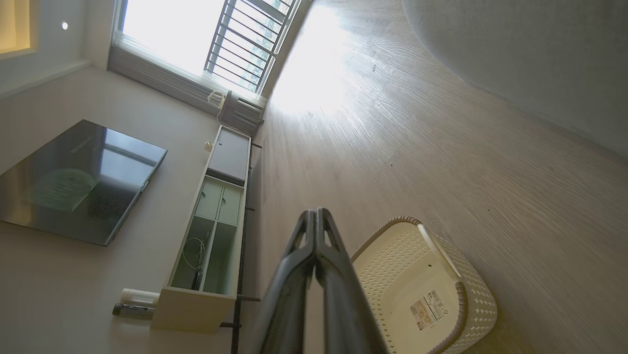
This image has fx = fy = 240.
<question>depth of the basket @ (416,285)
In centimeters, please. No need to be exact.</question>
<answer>54 cm</answer>
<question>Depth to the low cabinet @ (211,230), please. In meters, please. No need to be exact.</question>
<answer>1.64 m</answer>
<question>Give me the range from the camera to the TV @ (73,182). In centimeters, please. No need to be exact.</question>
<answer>166 cm</answer>
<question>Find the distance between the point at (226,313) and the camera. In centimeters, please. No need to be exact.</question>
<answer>129 cm</answer>
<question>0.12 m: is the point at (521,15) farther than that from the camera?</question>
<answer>Yes</answer>
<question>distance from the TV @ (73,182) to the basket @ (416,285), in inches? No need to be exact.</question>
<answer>88 in</answer>
